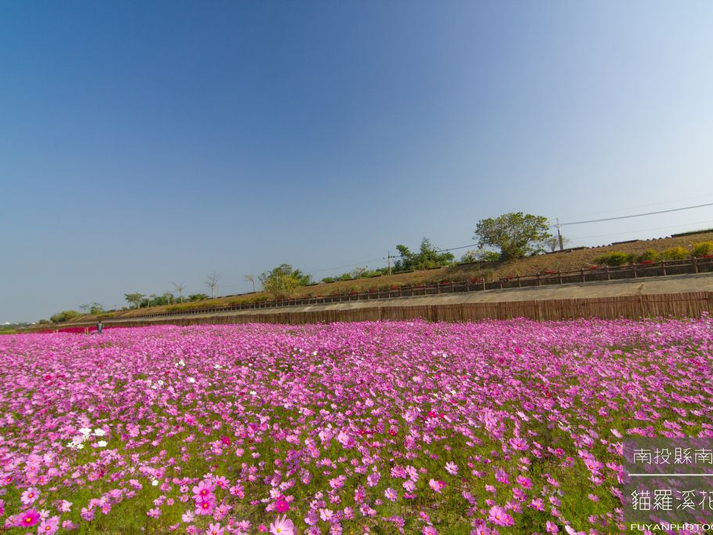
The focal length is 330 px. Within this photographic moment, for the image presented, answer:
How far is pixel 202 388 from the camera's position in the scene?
710cm

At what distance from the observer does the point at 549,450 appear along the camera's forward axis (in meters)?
4.00

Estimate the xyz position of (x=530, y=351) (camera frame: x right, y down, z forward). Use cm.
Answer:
(463, 223, 869)

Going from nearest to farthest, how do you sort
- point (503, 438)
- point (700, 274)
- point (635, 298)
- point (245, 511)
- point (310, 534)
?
point (310, 534) → point (245, 511) → point (503, 438) → point (635, 298) → point (700, 274)

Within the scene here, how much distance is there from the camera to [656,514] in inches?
114

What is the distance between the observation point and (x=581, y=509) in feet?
10.1

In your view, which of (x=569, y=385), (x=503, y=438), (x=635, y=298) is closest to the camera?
(x=503, y=438)

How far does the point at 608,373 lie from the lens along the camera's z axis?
6.23m

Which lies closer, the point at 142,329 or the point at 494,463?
the point at 494,463

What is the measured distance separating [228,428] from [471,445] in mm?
3765

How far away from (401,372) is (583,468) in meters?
3.91

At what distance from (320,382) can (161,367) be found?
16.0 ft

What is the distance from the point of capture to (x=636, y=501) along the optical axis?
3041mm

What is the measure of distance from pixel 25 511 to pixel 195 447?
205 cm

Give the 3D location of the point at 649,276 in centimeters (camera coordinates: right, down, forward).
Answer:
(2362, 79, 2624)

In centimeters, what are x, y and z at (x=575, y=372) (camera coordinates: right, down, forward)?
(436, 210, 650)

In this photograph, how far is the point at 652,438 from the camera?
155 inches

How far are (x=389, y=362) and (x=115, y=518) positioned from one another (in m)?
5.83

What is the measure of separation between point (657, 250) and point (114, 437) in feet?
169

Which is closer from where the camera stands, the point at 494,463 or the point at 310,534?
the point at 310,534

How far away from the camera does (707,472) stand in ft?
10.7

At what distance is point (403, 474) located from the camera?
11.8ft

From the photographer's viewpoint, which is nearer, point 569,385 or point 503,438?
point 503,438
